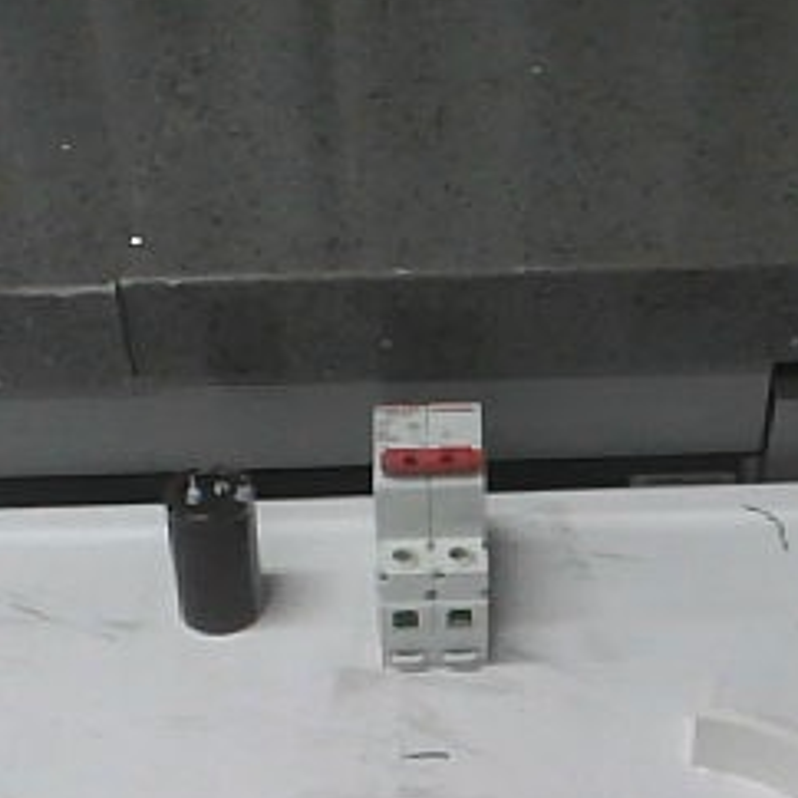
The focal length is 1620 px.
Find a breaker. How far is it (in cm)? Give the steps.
Pixel: (427, 443)
Endpoints: (428, 407), (435, 664)
Span in pixels = sqrt((435 - 428)^2 + (664 - 407)^2) = 257 px
Actual span: about 8.4 cm
Distance from the camera = focal length * actual span / span in pixels = 1620 * 8.4 / 257 = 52.9 cm
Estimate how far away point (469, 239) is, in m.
0.56
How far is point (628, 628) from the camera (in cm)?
54.7
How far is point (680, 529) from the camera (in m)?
0.58
